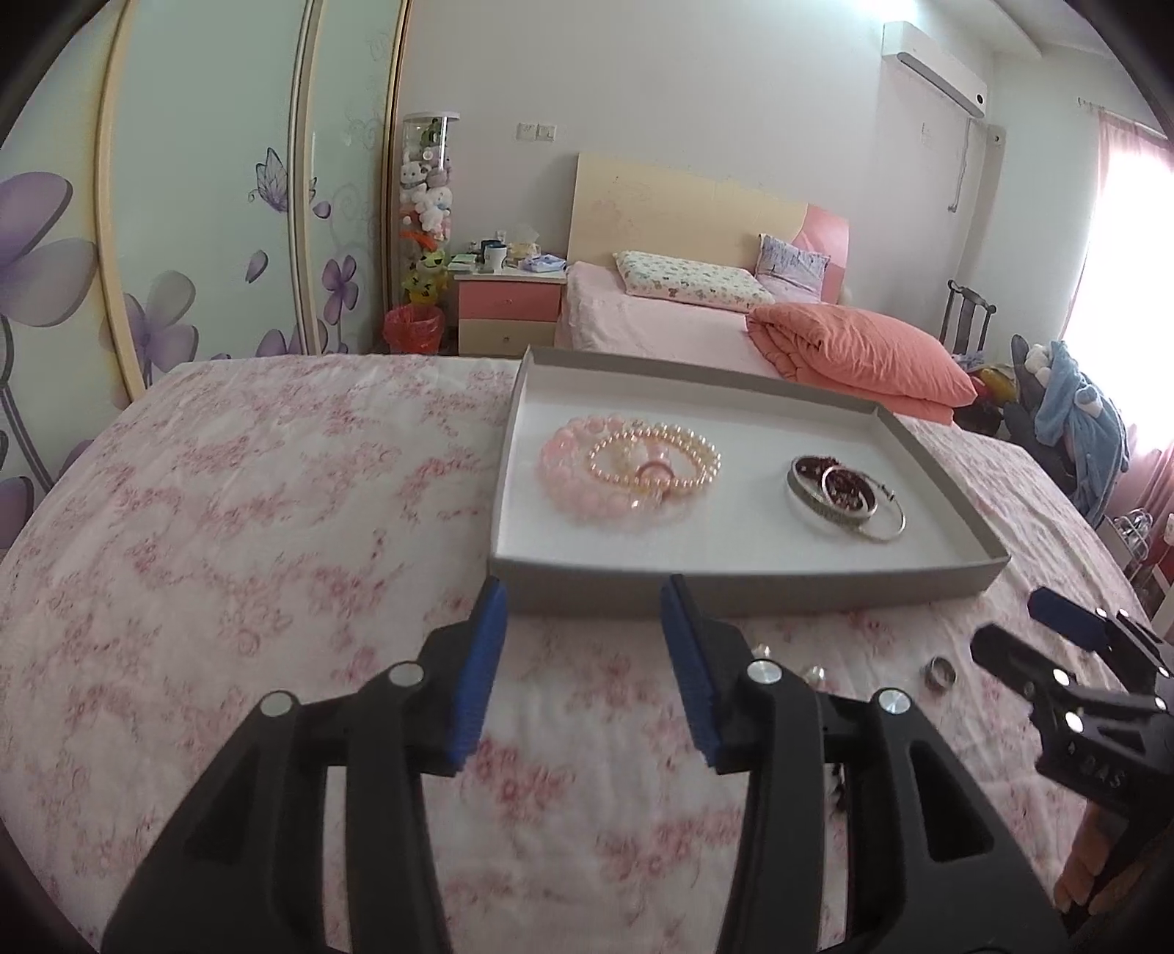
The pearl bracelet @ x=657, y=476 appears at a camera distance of 242 millimetres.
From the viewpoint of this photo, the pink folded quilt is 1035 millimetres away.
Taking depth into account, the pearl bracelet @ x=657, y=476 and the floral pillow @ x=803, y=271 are 2193 millimetres apart.
